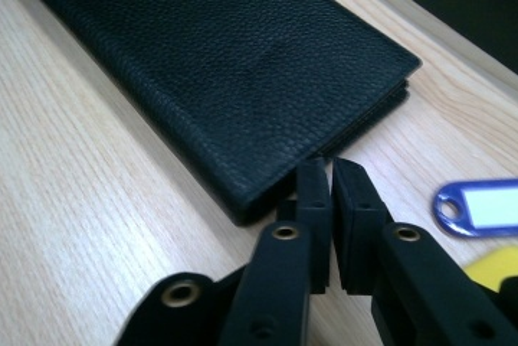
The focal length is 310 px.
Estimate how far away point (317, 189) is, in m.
0.080
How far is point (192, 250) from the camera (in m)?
0.104
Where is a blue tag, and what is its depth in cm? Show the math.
Position in the image: (482, 208)
Endpoints: (499, 181), (501, 236)
Apparent span = √((501 - 499)² + (236 - 181)²) = 55 px
Physical span ≈ 2.0 cm
Depth = focal length · physical span / apparent span = 310 · 2.0 / 55 = 11.3 cm
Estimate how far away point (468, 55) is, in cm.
14.8
